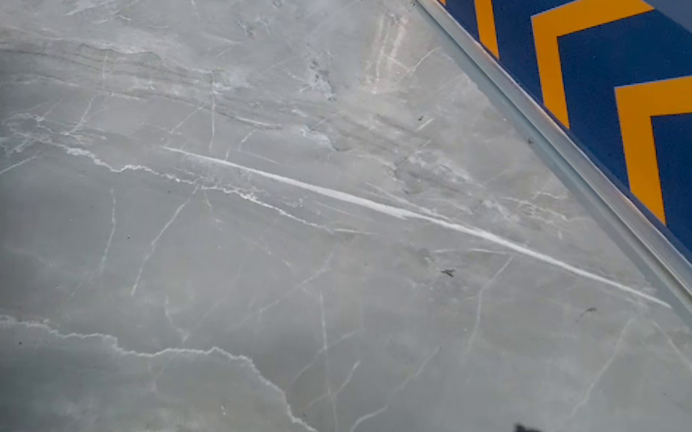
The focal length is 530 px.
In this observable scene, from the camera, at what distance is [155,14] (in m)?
0.330

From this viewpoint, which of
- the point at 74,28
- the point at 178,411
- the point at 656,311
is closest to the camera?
the point at 178,411

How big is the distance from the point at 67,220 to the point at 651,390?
0.793 ft

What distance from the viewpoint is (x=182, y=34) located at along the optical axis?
321 millimetres

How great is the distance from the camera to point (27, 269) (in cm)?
19.9

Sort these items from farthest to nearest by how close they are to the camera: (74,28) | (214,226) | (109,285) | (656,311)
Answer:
(74,28) > (656,311) > (214,226) > (109,285)

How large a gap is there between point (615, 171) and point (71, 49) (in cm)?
35.3

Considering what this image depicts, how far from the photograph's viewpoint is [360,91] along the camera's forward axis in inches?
12.37

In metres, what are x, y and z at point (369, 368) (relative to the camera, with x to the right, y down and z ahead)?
(0.006, 0.052, 0.208)

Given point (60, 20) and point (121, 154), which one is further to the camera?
point (60, 20)

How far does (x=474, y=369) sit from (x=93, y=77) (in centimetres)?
23.9

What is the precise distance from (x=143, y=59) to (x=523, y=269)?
9.12 inches

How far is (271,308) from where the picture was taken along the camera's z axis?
0.703 feet

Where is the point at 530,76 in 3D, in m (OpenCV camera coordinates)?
(0.134, -0.101, 0.423)

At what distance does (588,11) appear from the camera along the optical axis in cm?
36.9

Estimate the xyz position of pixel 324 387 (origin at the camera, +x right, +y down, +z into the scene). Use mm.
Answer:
(-10, 57, 200)

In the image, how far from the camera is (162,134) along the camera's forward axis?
262mm

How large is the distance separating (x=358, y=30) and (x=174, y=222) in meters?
0.196

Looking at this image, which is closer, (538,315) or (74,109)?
(538,315)

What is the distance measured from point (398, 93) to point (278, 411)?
19.3 cm

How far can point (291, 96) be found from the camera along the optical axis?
30.0 centimetres

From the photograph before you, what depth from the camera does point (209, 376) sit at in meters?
0.192

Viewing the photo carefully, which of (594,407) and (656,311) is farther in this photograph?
(656,311)
